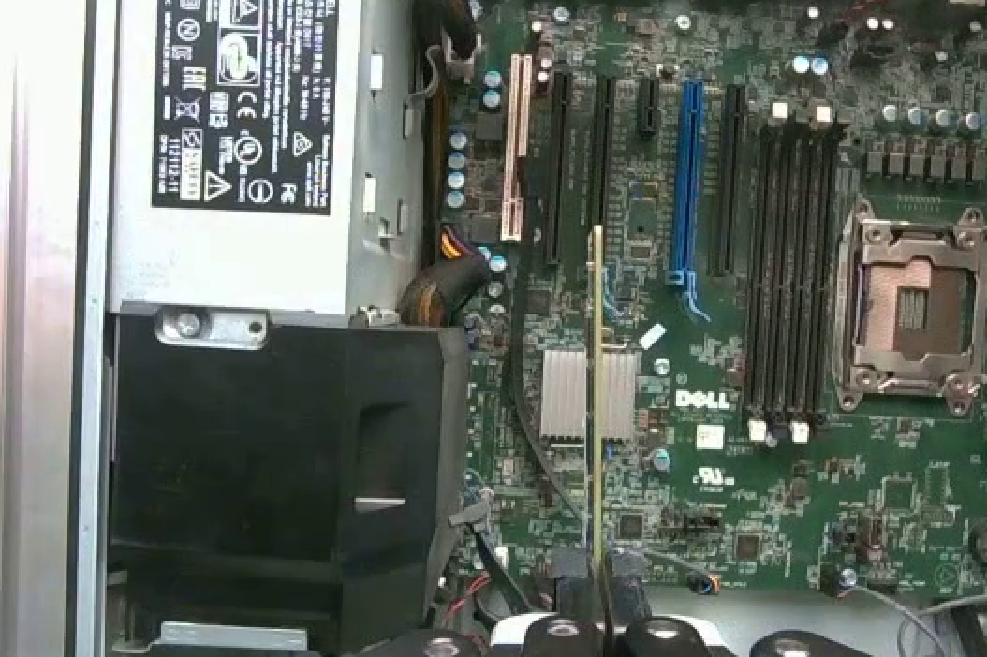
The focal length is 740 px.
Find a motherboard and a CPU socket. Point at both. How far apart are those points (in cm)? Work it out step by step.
Motherboard: pixel (793, 171), depth: about 35.6 cm
CPU socket: pixel (914, 279), depth: about 36.0 cm
Offset in the image plane: about 8.1 cm
Depth offset = 36.0 - 35.6 = 0.4 cm
Distance = sqrt(offset in the image plane^2 + depth offset^2) = sqrt(8.1^2 + 0.4^2) = 8.1 cm
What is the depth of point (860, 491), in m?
0.366
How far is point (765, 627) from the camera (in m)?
0.370
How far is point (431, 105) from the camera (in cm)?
33.6
